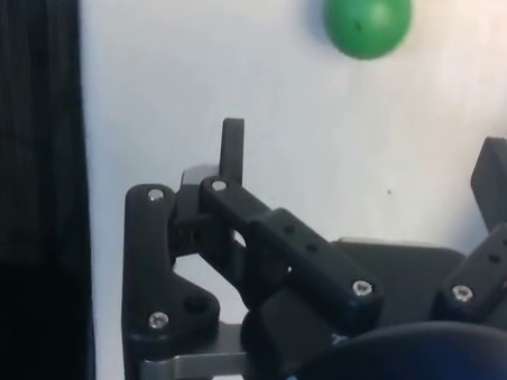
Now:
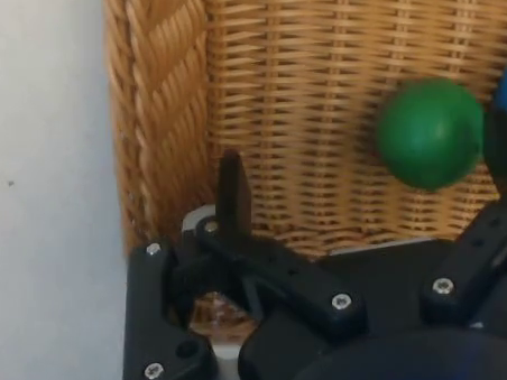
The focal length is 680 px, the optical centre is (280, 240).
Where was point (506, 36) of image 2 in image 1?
out of view
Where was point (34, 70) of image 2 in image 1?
[468, 122]
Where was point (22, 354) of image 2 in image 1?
hidden
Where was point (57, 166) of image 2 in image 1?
[433, 191]
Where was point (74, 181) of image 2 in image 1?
[437, 205]
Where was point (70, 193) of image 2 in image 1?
[427, 212]
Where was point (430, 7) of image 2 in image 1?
out of view
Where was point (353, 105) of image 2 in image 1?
out of view
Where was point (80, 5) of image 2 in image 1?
out of view
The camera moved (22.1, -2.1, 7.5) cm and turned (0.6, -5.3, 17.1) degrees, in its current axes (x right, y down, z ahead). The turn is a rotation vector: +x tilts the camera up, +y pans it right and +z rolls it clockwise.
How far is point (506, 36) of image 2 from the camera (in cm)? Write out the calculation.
In image 1: out of view, so can't triangulate
Depth by eye ~ 28.0 cm
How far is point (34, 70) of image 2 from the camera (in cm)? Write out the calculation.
In image 1: (468, 122)
Lens distortion: small
Without the rotation = (468, 122) rotated by (-0.6, 5.3, -17.1) degrees = (493, 65)
Parallax in x = 493 - 34 = 459 px
Pixels from centre = 493 - 280 = 213 px
Depth = (focal length * move right - pixels from centre * move ahead) / parallax = (680 * 22.1 - 213 * 7.5) / 459 = (15028 - 1597.5) / 459 = 13430.5 / 459 = 29.3 cm
